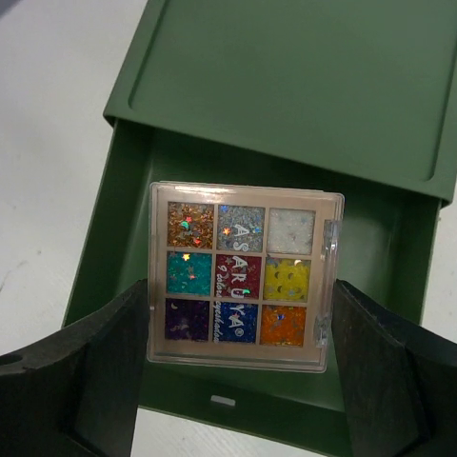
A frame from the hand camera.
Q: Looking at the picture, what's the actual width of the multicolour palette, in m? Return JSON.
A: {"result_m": 0.068}
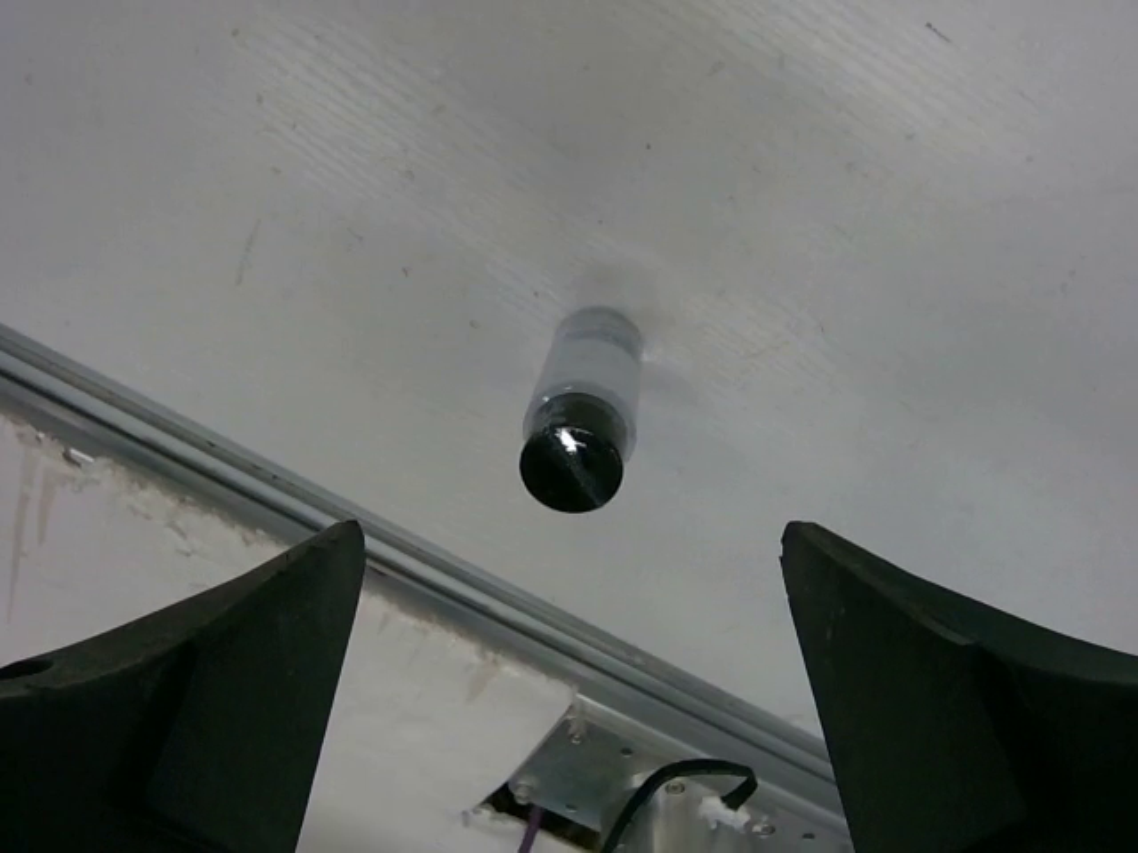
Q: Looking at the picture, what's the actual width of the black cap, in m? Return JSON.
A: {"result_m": 0.028}
